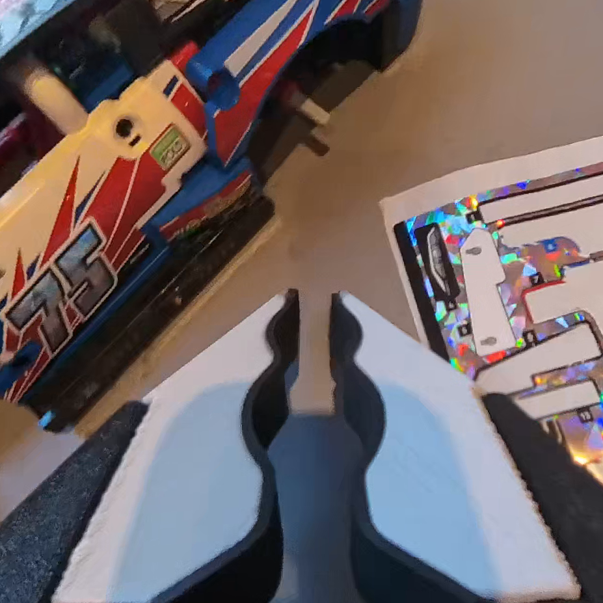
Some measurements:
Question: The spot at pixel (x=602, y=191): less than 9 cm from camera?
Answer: no

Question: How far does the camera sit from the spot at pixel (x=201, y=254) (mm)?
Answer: 166 mm

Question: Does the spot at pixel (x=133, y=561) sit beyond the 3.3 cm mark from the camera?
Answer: yes

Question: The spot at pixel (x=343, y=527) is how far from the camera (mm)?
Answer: 143 mm

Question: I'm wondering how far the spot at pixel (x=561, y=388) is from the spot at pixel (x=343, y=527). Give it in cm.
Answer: 7.3 cm

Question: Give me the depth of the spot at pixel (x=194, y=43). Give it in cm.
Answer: 14.3 cm

